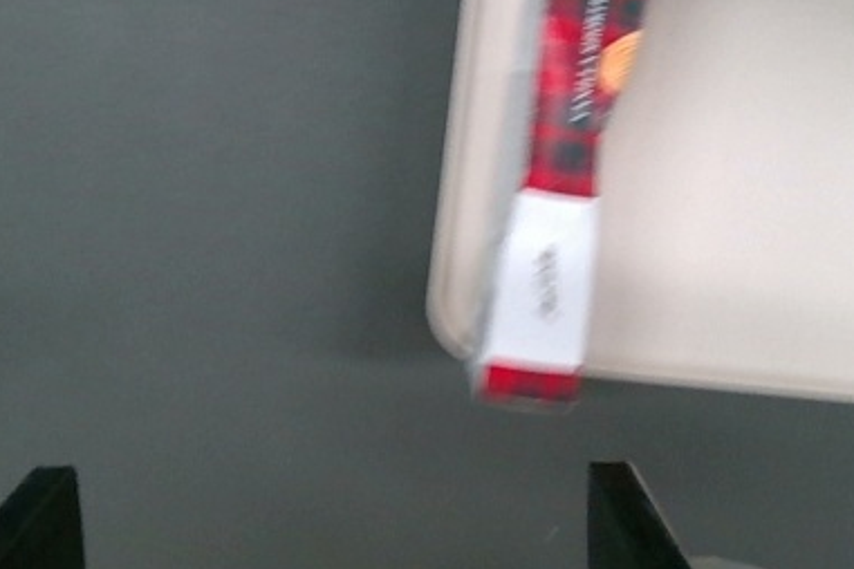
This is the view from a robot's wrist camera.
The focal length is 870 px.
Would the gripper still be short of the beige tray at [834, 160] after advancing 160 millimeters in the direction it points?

yes

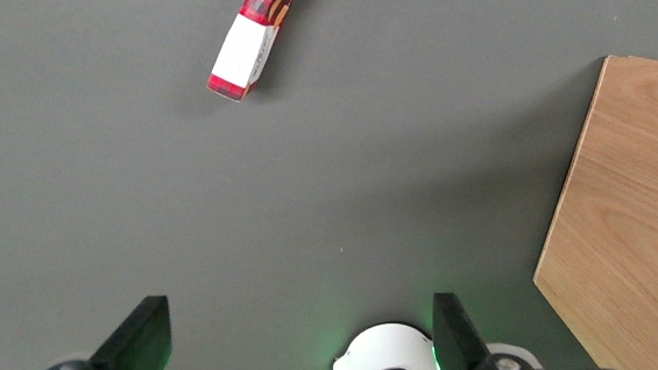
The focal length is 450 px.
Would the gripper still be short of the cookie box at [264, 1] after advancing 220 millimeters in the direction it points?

yes

